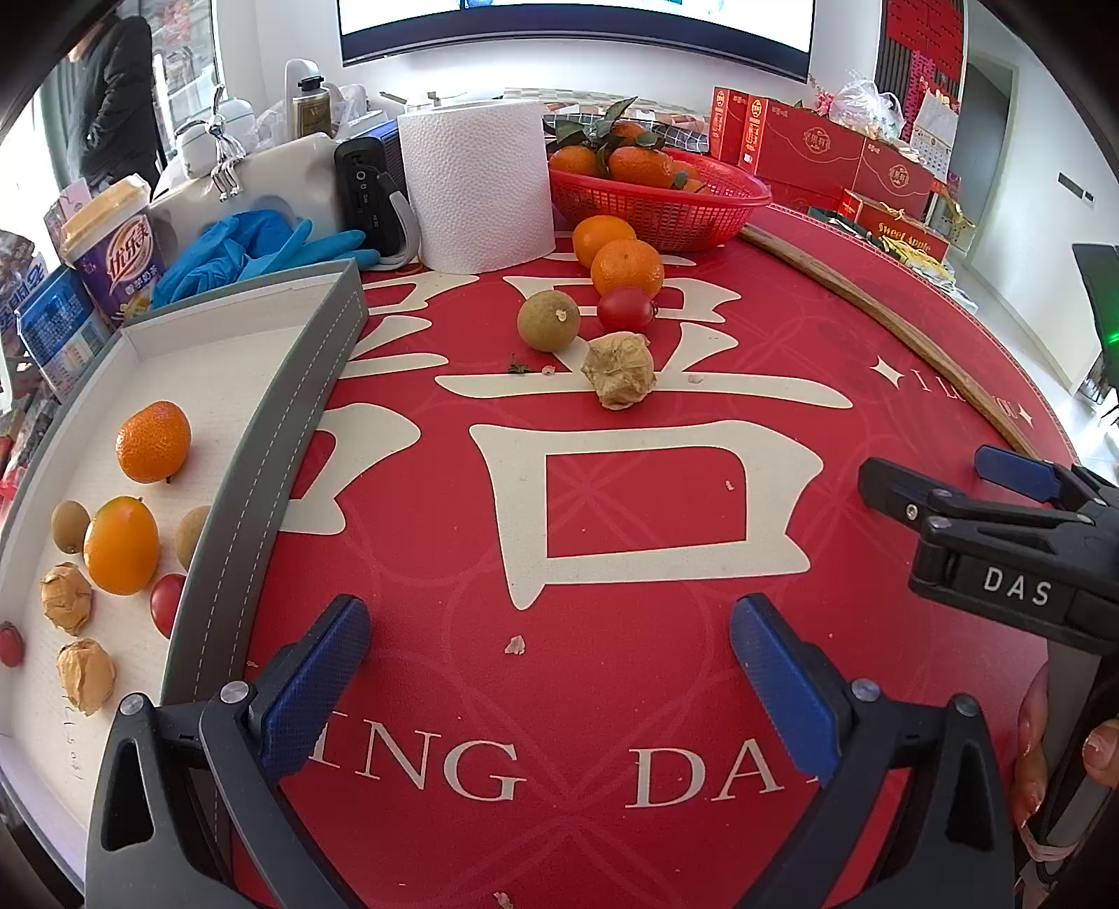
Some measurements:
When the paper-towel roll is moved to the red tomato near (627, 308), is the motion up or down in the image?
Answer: down
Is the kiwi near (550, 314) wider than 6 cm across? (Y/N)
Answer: N
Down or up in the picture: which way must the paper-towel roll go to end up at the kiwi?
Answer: down
